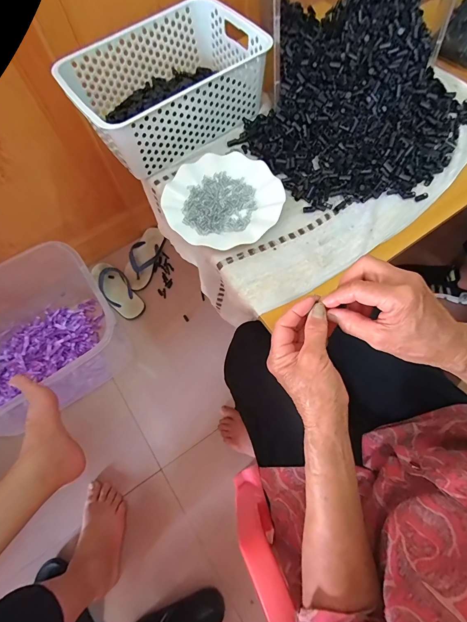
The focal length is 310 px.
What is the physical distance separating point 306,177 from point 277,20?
21.4 centimetres

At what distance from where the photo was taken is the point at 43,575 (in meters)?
0.684

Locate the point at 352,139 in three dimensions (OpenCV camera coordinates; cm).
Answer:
(19.7, -28.3, 52.5)

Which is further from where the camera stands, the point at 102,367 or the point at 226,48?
the point at 102,367

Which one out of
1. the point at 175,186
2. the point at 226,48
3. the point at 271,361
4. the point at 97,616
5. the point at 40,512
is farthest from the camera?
the point at 40,512

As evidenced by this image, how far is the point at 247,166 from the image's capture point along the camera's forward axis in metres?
0.525

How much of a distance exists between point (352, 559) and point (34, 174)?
920 mm

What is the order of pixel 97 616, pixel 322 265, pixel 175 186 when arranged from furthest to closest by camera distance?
pixel 97 616 → pixel 175 186 → pixel 322 265

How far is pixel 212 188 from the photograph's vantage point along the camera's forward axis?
0.524 metres

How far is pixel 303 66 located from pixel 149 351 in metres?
0.768

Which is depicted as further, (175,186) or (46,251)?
(46,251)

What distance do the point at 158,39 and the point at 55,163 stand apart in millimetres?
368

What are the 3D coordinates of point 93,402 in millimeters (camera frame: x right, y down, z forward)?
(-376, 248, 844)

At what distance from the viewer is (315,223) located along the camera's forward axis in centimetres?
49.7

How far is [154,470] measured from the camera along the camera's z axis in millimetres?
813

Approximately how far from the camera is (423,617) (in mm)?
211

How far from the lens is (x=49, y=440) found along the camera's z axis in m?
0.560

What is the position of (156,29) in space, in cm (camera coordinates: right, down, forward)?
(-13.3, -48.6, 55.7)

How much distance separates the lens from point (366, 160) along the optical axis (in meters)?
0.507

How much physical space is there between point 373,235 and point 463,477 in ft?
1.095

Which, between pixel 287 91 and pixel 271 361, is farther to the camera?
pixel 287 91

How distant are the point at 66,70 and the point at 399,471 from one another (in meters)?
0.751

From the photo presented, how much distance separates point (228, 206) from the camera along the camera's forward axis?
507mm
